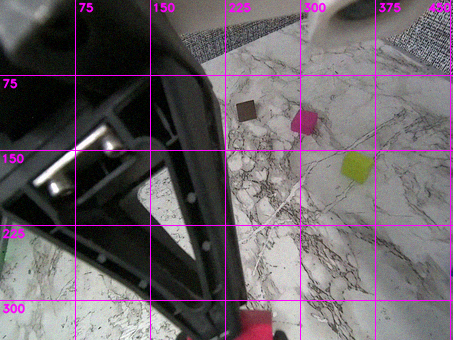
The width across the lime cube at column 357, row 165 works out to 3.4 centimeters.
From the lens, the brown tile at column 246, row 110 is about 40.3 centimeters away.
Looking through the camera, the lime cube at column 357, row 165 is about 28.8 centimeters away.
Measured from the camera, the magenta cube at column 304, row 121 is 35.8 centimeters away.
